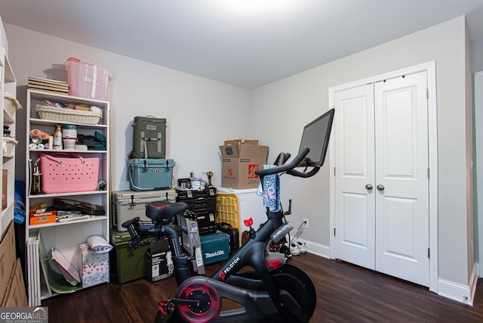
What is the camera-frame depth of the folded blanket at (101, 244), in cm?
235.9
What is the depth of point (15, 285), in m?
1.685
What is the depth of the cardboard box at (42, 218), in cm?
217.2
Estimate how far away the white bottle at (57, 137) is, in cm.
227.3
